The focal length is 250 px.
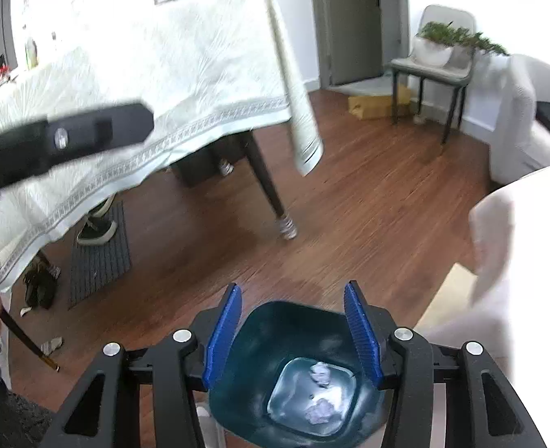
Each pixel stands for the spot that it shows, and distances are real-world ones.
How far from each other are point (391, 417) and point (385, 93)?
2.277 metres

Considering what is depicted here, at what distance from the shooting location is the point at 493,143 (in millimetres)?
748

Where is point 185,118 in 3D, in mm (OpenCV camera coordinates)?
(-159, -183, 393)

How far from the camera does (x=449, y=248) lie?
67.7 cm

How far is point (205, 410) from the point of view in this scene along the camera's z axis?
1.489ft

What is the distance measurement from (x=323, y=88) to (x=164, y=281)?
2.067 m

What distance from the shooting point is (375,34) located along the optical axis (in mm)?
1891

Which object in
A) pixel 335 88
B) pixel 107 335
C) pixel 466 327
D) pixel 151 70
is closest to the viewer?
pixel 466 327

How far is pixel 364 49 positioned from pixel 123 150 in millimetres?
2564

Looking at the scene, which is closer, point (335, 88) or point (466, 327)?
point (466, 327)

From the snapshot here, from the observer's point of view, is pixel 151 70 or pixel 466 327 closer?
pixel 466 327

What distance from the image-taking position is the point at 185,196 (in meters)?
1.110

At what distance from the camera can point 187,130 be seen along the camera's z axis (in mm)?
407

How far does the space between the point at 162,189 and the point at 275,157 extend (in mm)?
606

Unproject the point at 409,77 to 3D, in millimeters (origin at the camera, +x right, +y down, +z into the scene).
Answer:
(904, -1007, 1313)

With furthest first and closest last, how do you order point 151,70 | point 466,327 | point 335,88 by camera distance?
point 335,88, point 151,70, point 466,327

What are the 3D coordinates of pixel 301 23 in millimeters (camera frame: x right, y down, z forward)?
(186, -1634, 1563)

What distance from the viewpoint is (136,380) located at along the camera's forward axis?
0.214 ft

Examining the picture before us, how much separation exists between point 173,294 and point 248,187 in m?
0.552

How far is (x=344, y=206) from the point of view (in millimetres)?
897

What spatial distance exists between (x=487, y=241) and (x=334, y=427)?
49.3cm

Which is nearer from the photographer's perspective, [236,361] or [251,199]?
[236,361]

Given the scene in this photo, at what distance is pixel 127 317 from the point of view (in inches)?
27.68
